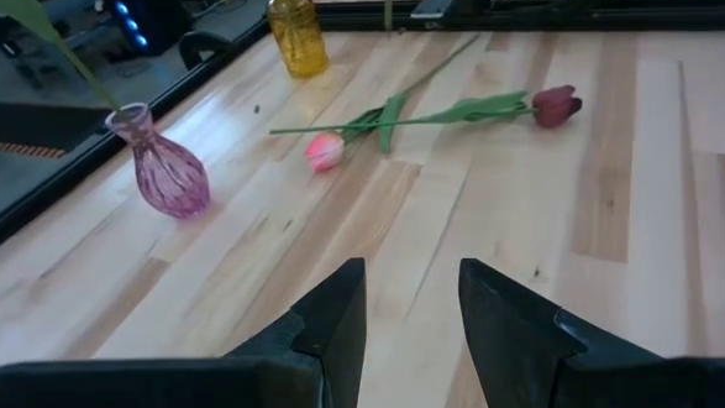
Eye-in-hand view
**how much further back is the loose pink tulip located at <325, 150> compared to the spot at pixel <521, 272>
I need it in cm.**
11.2

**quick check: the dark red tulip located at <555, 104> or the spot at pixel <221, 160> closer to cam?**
dark red tulip located at <555, 104>

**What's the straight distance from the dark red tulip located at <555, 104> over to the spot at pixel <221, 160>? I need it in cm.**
36.4

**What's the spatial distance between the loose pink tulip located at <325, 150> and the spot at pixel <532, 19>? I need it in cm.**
35.4

